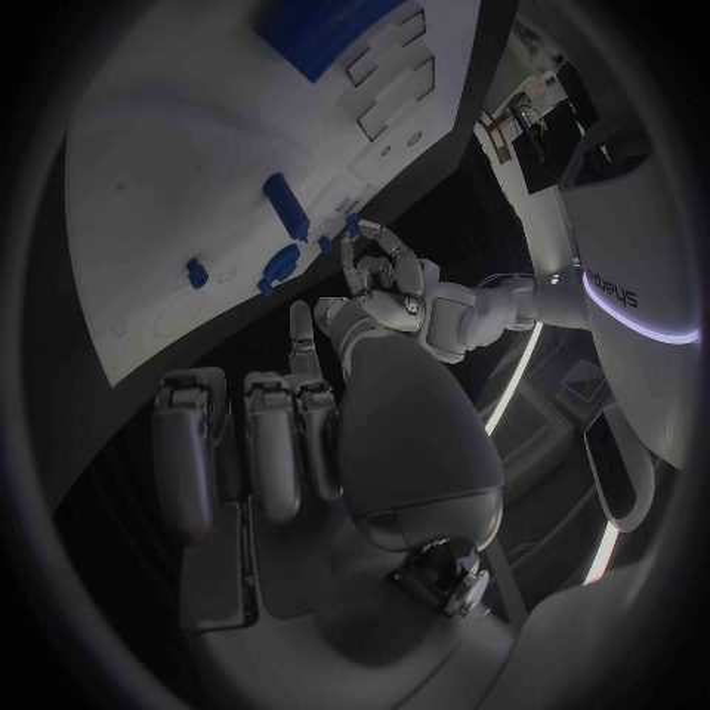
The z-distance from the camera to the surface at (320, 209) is 22.5 cm.
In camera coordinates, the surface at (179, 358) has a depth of 24.1 cm.
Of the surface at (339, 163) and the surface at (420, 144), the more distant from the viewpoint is the surface at (420, 144).
